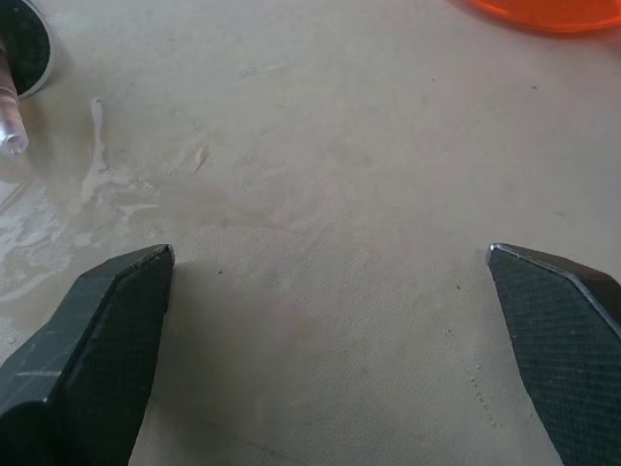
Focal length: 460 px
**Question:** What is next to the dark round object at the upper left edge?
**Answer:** A clear, pinkish rod-like object with a rounded tip is right up against it.

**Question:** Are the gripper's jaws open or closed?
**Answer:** The jaws are open, with a wide gap between them.

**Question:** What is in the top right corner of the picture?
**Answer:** It is a bright orange object with a curved edge, only partly in view.

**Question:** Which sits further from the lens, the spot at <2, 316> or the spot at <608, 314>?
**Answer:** the spot at <2, 316>

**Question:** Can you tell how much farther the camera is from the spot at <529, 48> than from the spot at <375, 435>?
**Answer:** 63 millimetres

